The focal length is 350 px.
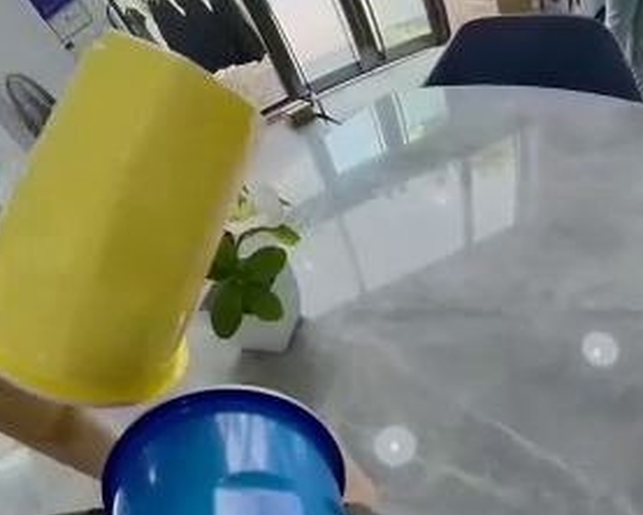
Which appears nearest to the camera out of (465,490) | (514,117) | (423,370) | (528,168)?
(465,490)

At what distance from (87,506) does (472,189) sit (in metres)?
0.504

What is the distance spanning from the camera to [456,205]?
376 mm

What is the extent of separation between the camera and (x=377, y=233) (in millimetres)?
380

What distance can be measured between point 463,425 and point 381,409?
5.6 cm

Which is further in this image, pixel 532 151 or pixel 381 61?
pixel 381 61

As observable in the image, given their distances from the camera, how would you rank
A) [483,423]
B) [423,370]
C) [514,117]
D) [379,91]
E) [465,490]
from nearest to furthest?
[465,490] → [483,423] → [423,370] → [514,117] → [379,91]

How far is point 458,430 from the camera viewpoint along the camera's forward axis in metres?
0.208

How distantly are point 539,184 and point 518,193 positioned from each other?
27 millimetres

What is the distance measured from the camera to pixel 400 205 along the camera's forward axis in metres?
0.405

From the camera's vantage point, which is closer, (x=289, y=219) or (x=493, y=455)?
(x=493, y=455)

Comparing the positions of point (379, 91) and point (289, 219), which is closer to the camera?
point (289, 219)

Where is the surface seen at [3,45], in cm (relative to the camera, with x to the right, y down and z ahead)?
(-226.6, -185.0, 190.3)

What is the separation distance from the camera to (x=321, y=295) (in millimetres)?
335

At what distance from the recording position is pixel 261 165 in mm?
2770

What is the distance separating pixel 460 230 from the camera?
345 millimetres

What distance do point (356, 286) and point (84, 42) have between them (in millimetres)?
3117

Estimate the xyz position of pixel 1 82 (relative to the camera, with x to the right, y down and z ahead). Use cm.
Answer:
(-238.9, -159.6, 201.5)

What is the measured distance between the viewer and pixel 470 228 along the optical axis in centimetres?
34.4

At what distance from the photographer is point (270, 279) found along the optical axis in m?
0.241

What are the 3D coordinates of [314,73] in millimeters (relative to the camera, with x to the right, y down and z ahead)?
(-8, -1766, 3335)

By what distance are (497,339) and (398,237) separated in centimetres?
14.8

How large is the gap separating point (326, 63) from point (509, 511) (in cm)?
374.6
